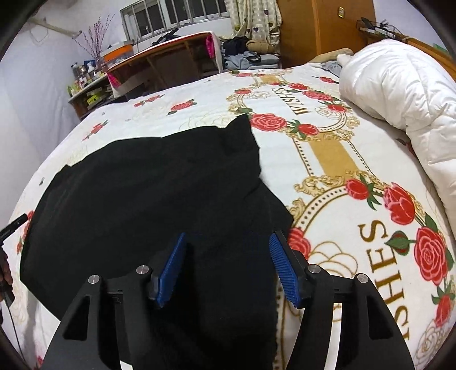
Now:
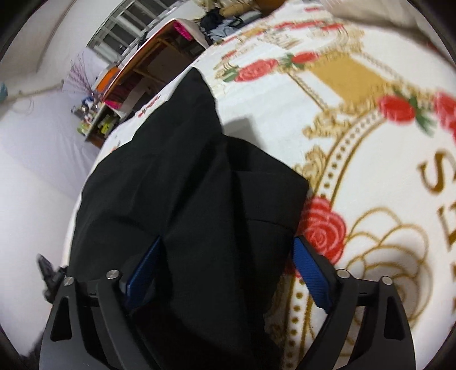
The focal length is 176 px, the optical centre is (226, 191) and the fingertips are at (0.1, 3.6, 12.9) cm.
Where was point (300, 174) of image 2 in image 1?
[289, 212]
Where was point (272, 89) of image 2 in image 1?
[279, 146]
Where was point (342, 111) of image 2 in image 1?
[321, 181]
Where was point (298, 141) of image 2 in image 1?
[290, 191]
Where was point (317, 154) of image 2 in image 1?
[300, 203]
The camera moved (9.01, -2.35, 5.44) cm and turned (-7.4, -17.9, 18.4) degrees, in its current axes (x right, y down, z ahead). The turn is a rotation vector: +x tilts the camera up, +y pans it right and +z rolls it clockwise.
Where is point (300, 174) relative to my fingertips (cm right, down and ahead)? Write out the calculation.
Match in image 1: (289, 212)
Lens distortion: small
Corrected for the turn = (289, 212) rotated by (7.4, 17.9, -18.4) degrees = (361, 156)
Parallax in x = 361 - 300 = 61 px
Pixels from centre = 361 - 226 = 135 px
Depth = (focal length × move right - pixels from centre × move ahead) / parallax = (176 × 9.01 - 135 × 5.44) / 61 = (1585.76 - 734.4) / 61 = 851.36 / 61 = 14.0 cm
Right of the camera ≈ 6.3 cm
Down from the camera ≈ -1.4 cm
From the fingertips = (right, down, depth) - fingertips = (6.3, -1.4, 14.0) - (0.1, 3.6, 12.9) = (6.2, -5.0, 1.1) cm
Would the fingertips close on that exact spot? no
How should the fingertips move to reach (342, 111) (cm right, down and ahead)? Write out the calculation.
Match in image 1: (321, 181)
Lens distortion: too large to triangulate
Depth ≈ 14.1 cm
Right of the camera ≈ 12.1 cm
Down from the camera ≈ -8.4 cm
From the fingertips = (right, down, depth) - fingertips = (12.1, -8.4, 14.1) - (0.1, 3.6, 12.9) = (12.0, -12.0, 1.2) cm
Would the fingertips close on that exact spot? no
